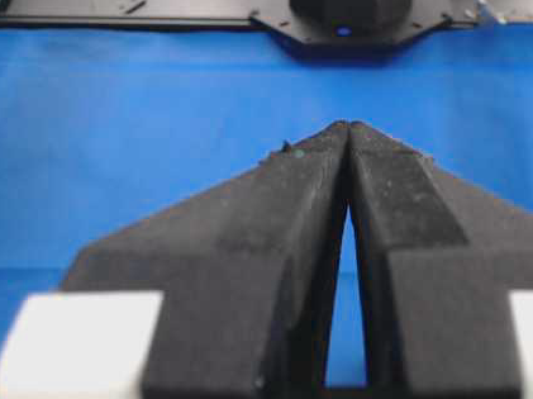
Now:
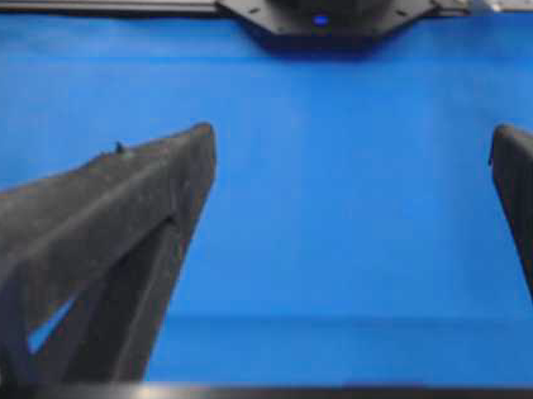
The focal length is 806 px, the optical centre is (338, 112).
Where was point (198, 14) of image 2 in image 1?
[233, 28]
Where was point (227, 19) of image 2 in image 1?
[259, 32]
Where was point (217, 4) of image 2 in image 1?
[250, 19]
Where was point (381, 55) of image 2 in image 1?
[398, 62]
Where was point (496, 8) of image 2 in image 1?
[502, 21]
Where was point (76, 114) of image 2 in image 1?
[127, 112]
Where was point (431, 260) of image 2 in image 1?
hidden
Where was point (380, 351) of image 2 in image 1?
hidden
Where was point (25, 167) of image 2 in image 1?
[85, 156]
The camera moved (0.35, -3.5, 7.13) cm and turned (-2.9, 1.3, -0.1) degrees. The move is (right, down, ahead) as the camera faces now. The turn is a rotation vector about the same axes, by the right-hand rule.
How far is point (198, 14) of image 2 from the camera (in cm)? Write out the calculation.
In image 1: (233, 28)
Lens distortion: small
With the camera's turn undone = (233, 28) rotated by (2.9, -1.3, 0.1) degrees = (214, -14)
Disparity in y = -14 - 14 = -28 px
Pixels from centre = -14 - 112 = -126 px
Depth = (focal length * move down - pixels from centre * move ahead) / disparity = (806 * (-3.5) - (-126) * 7.13) / (-28) = (-2821 - (-898.38)) / (-28) = -1922.62 / (-28) = 68.7 cm
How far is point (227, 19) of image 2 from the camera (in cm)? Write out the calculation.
In image 1: (259, 32)
Lens distortion: small
With the camera's turn undone = (259, 32) rotated by (2.9, -1.3, 0.1) degrees = (240, -10)
Disparity in y = -10 - 19 = -29 px
Pixels from centre = -10 - 112 = -122 px
Depth = (focal length * move down - pixels from centre * move ahead) / disparity = (806 * (-3.5) - (-122) * 7.13) / (-29) = (-2821 - (-869.86)) / (-29) = -1951.14 / (-29) = 67.3 cm
